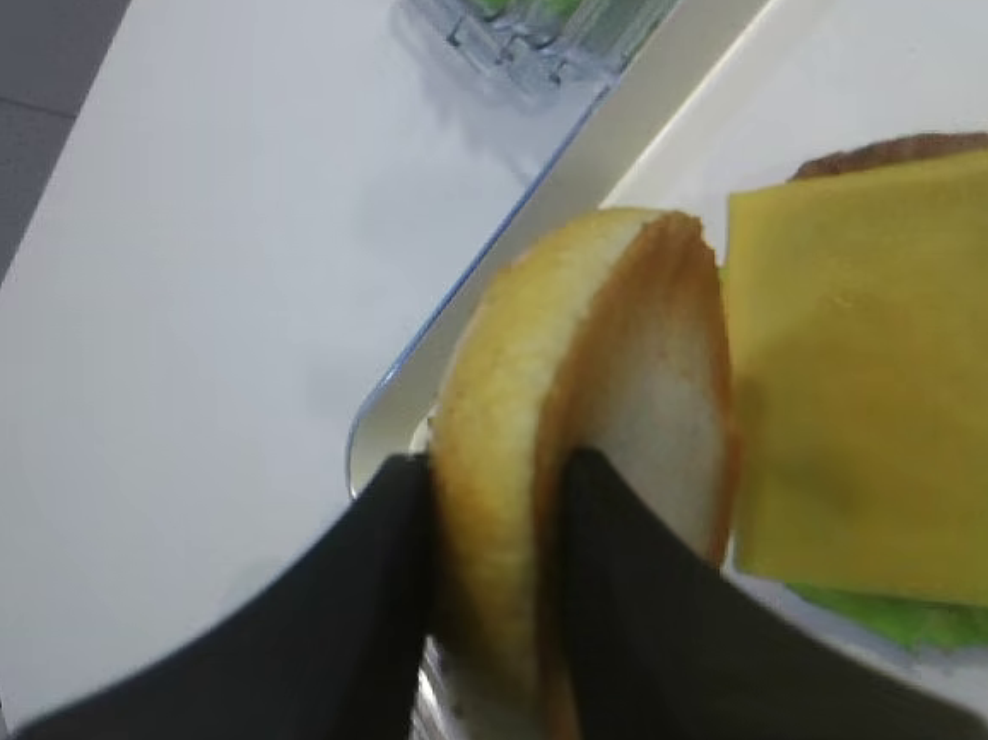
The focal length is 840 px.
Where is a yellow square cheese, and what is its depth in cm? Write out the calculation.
Position in the image: (881, 281)
Edges: (878, 170), (878, 592)
Apparent span = 592 − 170 = 422 px
Physical span ≈ 9.0 cm
Distance = focal length × physical span ÷ apparent span = 840 × 9.0 ÷ 422 = 17.9 cm
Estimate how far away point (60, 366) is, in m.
0.547
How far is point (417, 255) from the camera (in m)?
0.342
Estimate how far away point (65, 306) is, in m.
0.545
